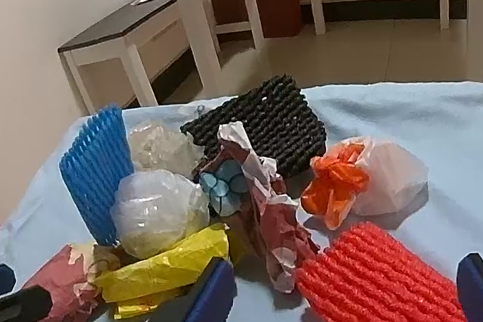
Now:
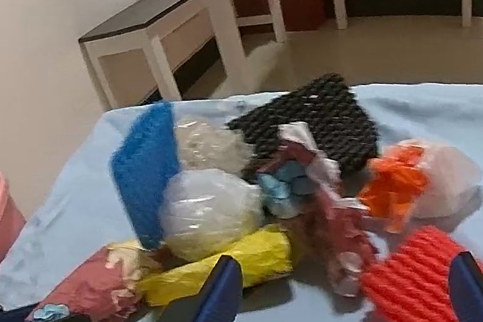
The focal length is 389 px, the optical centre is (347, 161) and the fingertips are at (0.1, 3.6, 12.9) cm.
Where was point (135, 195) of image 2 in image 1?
[85, 195]
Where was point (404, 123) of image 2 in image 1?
[356, 123]
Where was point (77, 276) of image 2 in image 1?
[43, 274]
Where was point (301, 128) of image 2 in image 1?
[238, 128]
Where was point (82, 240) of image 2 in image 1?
[50, 242]
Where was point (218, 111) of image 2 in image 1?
[179, 116]
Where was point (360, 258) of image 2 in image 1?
[294, 254]
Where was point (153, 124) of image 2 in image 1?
[102, 127]
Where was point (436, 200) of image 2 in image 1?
[377, 196]
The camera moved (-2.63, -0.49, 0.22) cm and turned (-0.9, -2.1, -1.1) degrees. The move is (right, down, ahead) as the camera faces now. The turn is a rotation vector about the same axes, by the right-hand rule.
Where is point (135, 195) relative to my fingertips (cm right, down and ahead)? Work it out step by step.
In image 1: (85, 195)
Lens distortion: too large to triangulate
Depth by eye ≈ 18.1 cm
Right of the camera ≈ -11.1 cm
Down from the camera ≈ 1.8 cm
From the fingertips = (right, down, depth) - fingertips = (-11.1, 1.8, 18.1) - (0.1, 3.6, 12.9) = (-11.2, -1.8, 5.2) cm
Would the fingertips close on that exact spot? no
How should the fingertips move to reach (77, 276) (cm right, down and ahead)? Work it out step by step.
In image 1: (43, 274)
Lens distortion: too large to triangulate
Depth by eye ≈ 18.6 cm
Right of the camera ≈ -16.4 cm
Down from the camera ≈ 7.0 cm
From the fingertips = (right, down, depth) - fingertips = (-16.4, 7.0, 18.6) - (0.1, 3.6, 12.9) = (-16.5, 3.4, 5.7) cm
Would the fingertips close on that exact spot? no
